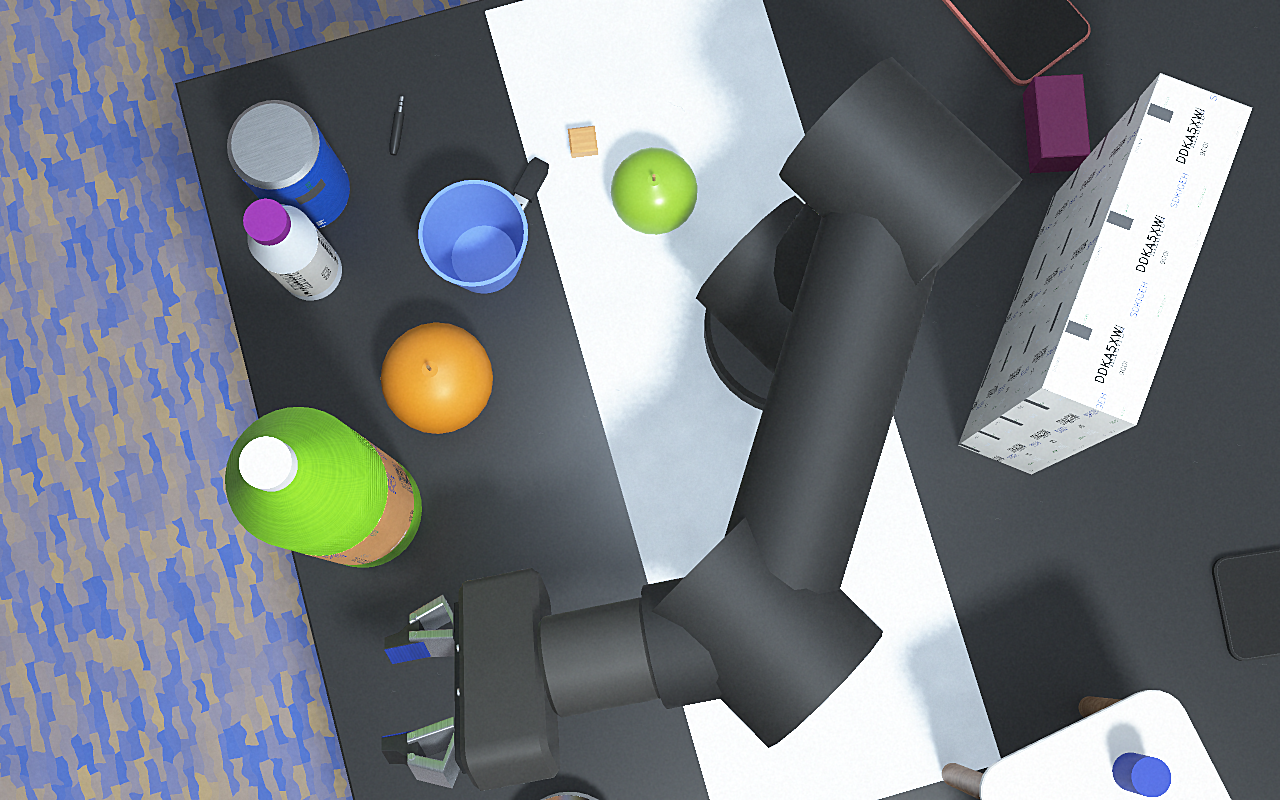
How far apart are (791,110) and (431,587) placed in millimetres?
464

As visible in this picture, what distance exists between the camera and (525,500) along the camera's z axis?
122.3 centimetres

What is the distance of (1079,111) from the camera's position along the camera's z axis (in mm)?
1222

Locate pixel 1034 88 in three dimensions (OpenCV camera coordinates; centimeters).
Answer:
(30.1, -23.8, 122.9)

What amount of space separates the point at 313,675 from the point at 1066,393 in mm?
1124

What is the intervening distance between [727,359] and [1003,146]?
28.3cm

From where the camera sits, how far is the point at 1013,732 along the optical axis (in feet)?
3.913

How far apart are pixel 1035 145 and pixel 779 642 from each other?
1.596 ft

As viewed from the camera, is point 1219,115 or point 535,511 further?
point 535,511

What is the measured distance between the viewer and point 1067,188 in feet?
3.906

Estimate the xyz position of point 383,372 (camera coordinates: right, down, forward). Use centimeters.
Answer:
(-18.8, -2.0, 118.3)

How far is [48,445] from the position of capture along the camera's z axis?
1878 mm

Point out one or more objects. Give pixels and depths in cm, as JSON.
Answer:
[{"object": "block", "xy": [583, 141], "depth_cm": 125.0}]

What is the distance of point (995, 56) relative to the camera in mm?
1265

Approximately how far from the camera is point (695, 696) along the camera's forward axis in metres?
0.998

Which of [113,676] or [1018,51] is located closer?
[1018,51]

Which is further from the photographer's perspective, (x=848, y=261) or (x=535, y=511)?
(x=535, y=511)

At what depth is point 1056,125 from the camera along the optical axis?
4.005ft
